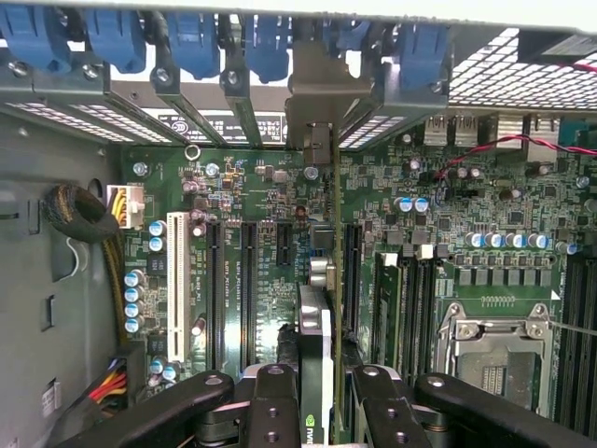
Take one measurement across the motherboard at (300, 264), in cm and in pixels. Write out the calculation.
Real size ≈ 27.3 cm
Edges: (126, 253), (565, 281)
Size in the image = √((565 - 126)² + (281 - 253)²) = 440 px
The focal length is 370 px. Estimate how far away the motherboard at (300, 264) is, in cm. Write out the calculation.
Distance from the camera = focal length · real size / size in the image = 370 · 27.3 / 440 = 23.0 cm
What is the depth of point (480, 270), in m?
0.225
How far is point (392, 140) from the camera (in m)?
0.219
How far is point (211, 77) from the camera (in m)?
0.105
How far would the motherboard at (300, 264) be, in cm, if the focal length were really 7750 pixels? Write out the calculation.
Distance from the camera = focal length · real size / size in the image = 7750 · 27.3 / 440 = 480.9 cm
